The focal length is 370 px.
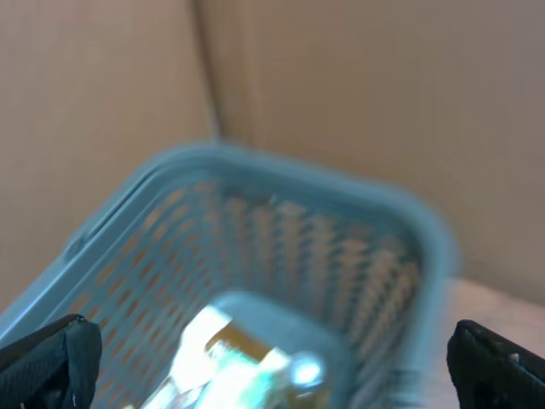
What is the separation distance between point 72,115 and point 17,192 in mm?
104

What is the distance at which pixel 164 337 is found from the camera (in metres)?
0.45

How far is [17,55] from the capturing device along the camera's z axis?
0.35 metres

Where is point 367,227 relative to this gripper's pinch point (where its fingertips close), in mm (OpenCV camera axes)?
(91, -12, 253)

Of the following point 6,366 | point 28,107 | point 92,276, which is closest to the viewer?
point 6,366

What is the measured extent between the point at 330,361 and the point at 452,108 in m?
0.35

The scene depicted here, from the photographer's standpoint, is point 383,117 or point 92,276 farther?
point 383,117

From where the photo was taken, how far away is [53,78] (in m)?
0.39

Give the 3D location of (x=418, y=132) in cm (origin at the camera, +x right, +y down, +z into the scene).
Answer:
(18.9, -9.4, 47.9)

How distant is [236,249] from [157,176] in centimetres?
14.9

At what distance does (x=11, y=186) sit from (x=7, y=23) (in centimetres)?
15.6

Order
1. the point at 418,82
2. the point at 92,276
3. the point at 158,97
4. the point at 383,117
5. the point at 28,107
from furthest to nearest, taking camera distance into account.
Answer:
the point at 158,97 → the point at 383,117 → the point at 418,82 → the point at 28,107 → the point at 92,276

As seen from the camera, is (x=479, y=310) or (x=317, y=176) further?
(x=479, y=310)

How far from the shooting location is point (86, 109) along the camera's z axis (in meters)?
0.43

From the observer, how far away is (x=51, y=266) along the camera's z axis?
0.31m

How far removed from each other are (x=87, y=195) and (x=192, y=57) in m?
0.27

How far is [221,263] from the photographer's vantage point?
49.8 centimetres

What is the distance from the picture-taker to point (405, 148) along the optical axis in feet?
1.65

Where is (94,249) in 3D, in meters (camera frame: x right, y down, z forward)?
(-0.158, 0.040, 0.326)

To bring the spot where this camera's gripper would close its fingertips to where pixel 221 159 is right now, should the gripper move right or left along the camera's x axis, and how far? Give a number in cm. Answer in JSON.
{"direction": "left", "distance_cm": 5.1}

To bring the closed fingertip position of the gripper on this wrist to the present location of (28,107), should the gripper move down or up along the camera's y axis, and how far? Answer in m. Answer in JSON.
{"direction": "up", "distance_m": 0.133}

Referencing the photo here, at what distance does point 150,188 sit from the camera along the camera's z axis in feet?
1.23

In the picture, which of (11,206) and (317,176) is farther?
(11,206)

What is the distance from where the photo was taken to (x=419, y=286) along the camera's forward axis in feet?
0.93

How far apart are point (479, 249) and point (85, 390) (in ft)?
1.90

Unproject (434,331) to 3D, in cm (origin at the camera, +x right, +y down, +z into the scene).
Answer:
(10.7, 8.4, 24.3)

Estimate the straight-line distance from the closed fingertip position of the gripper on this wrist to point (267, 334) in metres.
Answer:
0.44
